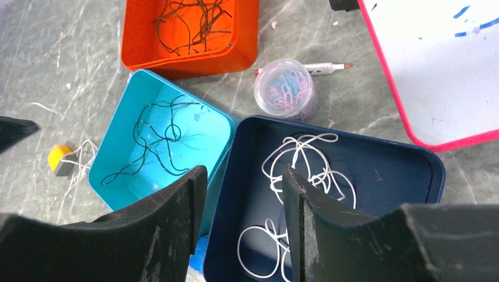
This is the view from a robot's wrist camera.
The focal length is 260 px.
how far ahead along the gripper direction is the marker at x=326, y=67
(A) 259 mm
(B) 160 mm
B

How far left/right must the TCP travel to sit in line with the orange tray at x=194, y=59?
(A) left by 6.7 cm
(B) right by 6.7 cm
A

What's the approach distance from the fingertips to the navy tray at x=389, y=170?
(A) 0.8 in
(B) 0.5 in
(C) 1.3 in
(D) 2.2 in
D

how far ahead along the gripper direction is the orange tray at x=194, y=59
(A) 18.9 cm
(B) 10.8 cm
A

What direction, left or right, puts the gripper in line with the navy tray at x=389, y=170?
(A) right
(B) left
A

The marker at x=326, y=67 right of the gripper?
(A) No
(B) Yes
B

